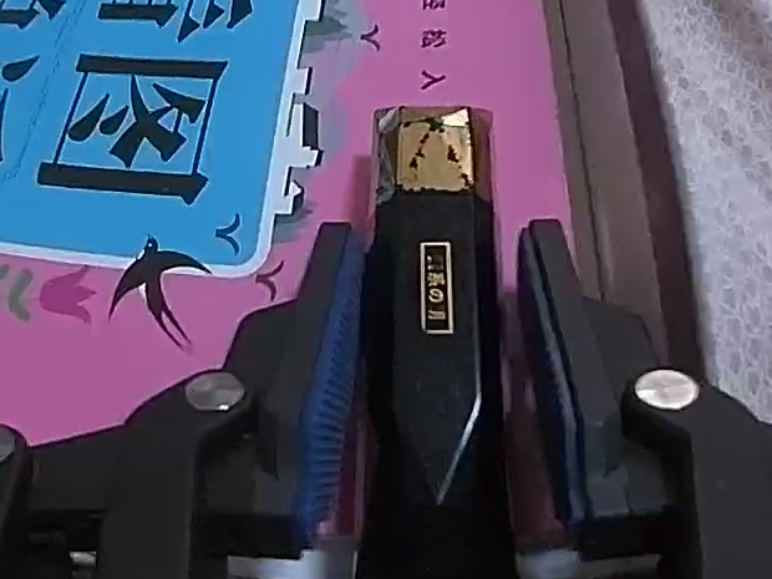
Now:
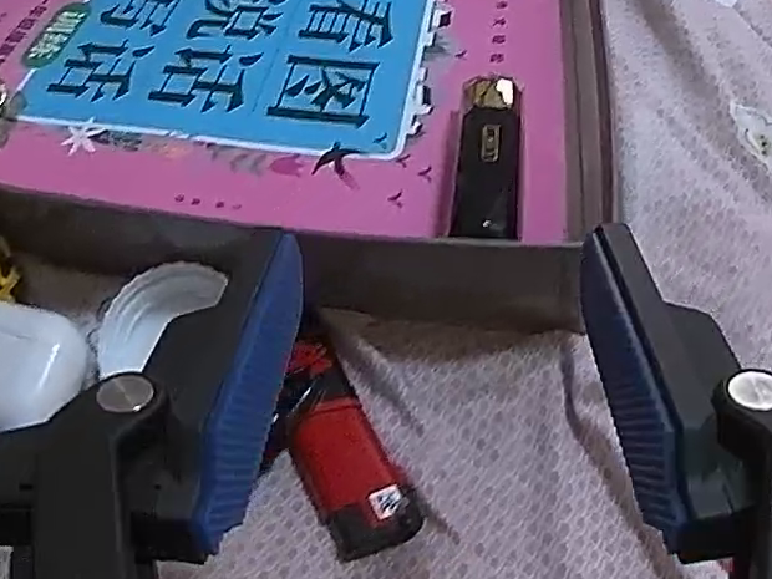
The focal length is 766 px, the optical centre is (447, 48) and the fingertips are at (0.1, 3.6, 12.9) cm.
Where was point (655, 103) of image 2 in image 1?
[715, 118]
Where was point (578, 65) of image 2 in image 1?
[574, 46]
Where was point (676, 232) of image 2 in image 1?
out of view
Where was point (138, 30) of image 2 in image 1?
out of view
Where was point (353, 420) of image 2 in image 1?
out of view
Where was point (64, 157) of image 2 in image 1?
out of view
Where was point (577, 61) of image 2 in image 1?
[571, 38]
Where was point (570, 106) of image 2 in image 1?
[569, 132]
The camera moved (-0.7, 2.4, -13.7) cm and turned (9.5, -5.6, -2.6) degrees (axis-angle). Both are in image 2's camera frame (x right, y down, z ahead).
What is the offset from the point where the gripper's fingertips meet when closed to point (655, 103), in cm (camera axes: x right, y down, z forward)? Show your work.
Match in image 1: (715, 118)
Lens distortion: small
With the camera's turn undone = (715, 118) rotated by (-9.5, 5.6, 2.6) degrees = (806, 270)
Shift in y = 270 - 103 = 167 px
Pixels from centre = 270 - 48 = 222 px
Depth = (focal length × move down - pixels from centre × move ahead) / shift = (766 × 2.4 - 222 × (-13.7)) / 167 = (1838.4 - (-3041.4)) / 167 = 4879.8 / 167 = 29.2 cm
Right of the camera ≈ 8.2 cm
Down from the camera ≈ 2.2 cm
From the fingertips = (right, down, depth) - fingertips = (8.2, 2.2, 29.2) - (0.1, 3.6, 12.9) = (8.1, -1.4, 16.3) cm
Between the fingers? no
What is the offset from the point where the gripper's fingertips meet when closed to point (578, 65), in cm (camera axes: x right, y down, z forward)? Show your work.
Match in image 1: (574, 46)
Lens distortion: small
With the camera's turn undone = (574, 46) rotated by (-9.5, 5.6, 2.6) degrees = (652, 183)
Shift in y = 183 - 65 = 118 px
Pixels from centre = 183 - 48 = 135 px
Depth = (focal length × move down - pixels from centre × move ahead) / shift = (766 × 2.4 - 135 × (-13.7)) / 118 = (1838.4 - (-1849.5)) / 118 = 3687.9 / 118 = 31.3 cm
Right of the camera = (x - centre x) × depth / focal length = (578 - 447) × 31.3 / 766 = 5.4 cm
Down from the camera = (y - centre y) × depth / focal length = (65 - 48) × 31.3 / 766 = 0.7 cm
From the fingertips = (right, down, depth) - fingertips = (5.4, 0.7, 31.3) - (0.1, 3.6, 12.9) = (5.3, -2.9, 18.4) cm
Between the fingers? no
